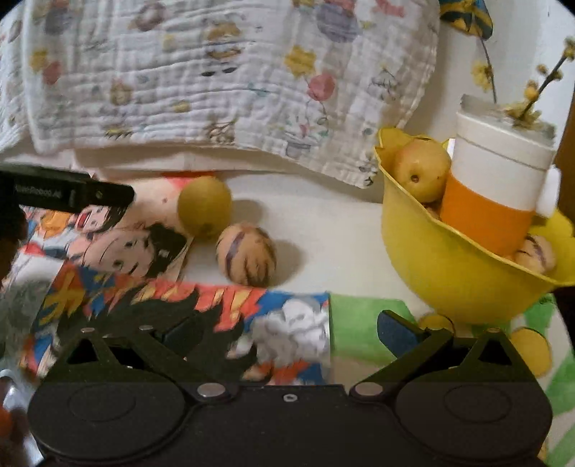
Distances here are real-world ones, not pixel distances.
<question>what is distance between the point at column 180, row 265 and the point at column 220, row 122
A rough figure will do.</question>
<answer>I'd say 14 centimeters.</answer>
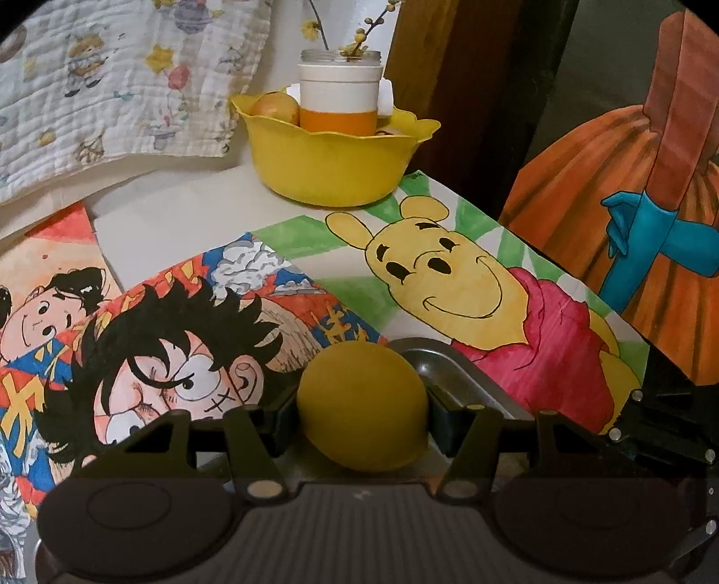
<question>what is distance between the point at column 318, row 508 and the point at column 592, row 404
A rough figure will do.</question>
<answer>I'd say 27 centimeters.</answer>
